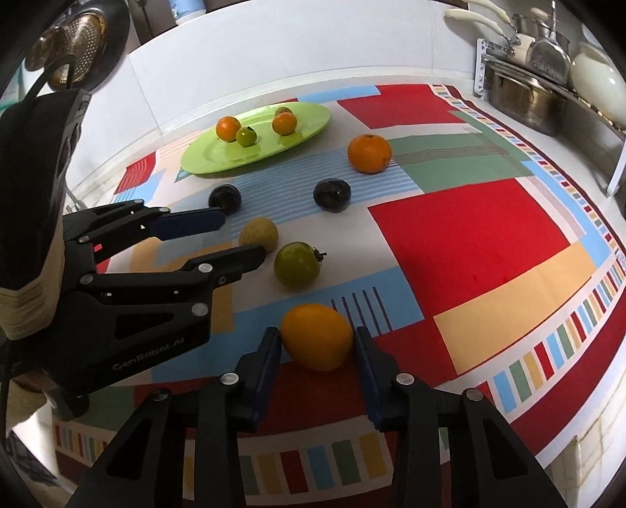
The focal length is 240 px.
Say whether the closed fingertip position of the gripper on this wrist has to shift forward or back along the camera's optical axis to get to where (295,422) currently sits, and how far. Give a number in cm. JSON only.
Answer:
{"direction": "back", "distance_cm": 2.4}

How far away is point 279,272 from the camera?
0.460 ft

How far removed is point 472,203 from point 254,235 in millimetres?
181

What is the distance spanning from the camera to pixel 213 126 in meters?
0.358

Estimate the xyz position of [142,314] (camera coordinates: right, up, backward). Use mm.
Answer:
(-65, -17, -71)

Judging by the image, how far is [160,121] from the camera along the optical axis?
330mm

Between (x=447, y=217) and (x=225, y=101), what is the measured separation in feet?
1.389

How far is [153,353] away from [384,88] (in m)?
0.516

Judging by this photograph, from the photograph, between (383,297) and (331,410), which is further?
(383,297)

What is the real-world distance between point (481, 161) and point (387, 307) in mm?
221

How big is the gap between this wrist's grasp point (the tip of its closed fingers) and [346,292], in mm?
32

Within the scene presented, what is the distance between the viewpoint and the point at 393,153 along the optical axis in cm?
22.8

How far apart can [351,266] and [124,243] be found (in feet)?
0.480

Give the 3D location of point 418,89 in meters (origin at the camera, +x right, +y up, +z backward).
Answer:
(0.205, 0.362, -0.354)

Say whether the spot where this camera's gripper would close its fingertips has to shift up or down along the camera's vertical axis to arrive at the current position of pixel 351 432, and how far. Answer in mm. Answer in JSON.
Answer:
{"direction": "down", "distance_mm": 45}

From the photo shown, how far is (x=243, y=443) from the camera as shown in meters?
0.100

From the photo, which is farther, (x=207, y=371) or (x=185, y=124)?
(x=185, y=124)

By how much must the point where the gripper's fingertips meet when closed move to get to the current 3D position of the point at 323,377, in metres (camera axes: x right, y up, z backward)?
(0.003, -0.021, 0.012)

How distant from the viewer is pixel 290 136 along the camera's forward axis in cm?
27.7

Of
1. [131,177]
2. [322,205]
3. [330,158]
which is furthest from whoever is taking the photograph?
[131,177]

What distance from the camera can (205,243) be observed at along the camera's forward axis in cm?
19.1

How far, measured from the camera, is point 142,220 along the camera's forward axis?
119mm

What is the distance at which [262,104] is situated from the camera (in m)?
0.360

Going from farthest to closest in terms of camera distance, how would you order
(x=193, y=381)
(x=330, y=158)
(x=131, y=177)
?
(x=131, y=177) → (x=330, y=158) → (x=193, y=381)

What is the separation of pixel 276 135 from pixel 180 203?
0.155 m

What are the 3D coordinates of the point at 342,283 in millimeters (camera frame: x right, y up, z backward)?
(16, -9, -149)
